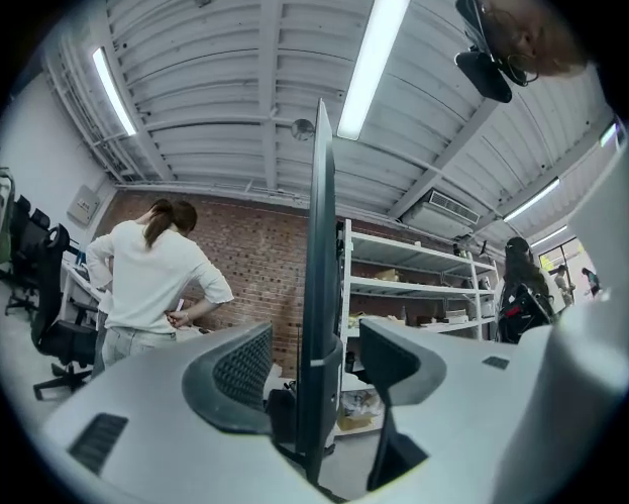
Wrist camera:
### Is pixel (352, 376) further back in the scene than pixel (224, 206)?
no

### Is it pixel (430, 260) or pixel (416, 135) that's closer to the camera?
pixel (416, 135)

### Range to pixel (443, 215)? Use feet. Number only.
6.0

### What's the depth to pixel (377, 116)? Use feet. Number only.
3.7

